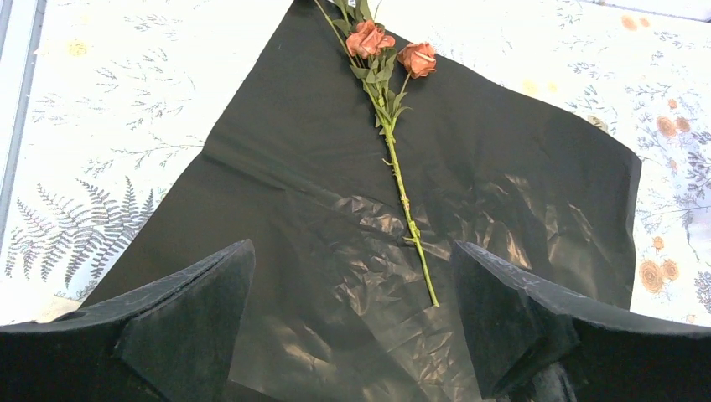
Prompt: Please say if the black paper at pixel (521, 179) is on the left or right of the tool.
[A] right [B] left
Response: A

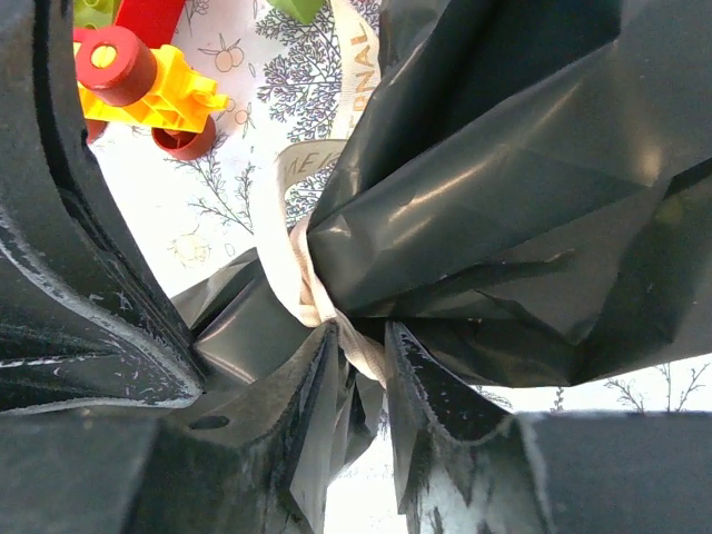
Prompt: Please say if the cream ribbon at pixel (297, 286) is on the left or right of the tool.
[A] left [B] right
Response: A

